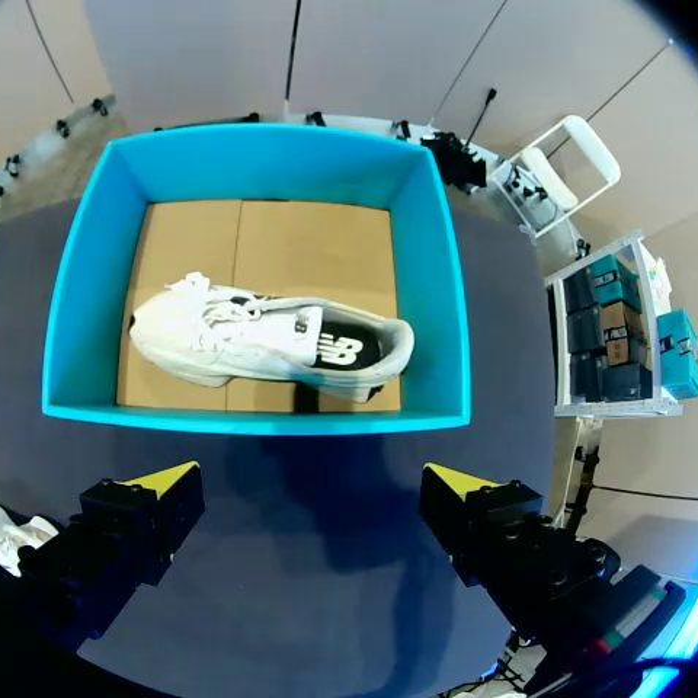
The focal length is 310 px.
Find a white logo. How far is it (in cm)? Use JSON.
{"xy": [342, 349], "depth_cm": 32.2}
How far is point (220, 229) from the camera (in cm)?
36.7
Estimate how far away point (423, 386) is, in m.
0.31
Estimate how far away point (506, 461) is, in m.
0.38
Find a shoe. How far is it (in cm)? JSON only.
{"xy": [207, 333], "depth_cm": 26.5}
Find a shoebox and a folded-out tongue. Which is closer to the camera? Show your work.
Shoebox: at (242, 167), depth ≈ 31.2 cm
Folded-out tongue: at (290, 330), depth ≈ 25.8 cm
Compare the depths: 25.8 < 31.2
Closer to the camera: folded-out tongue
